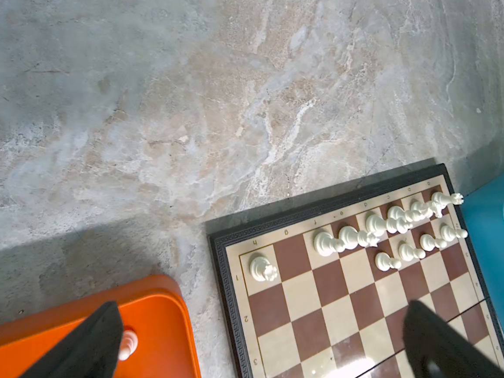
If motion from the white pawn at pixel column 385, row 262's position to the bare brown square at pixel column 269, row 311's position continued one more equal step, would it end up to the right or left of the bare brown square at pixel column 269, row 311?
Left
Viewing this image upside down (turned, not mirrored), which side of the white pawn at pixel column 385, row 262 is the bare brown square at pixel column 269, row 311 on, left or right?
Right
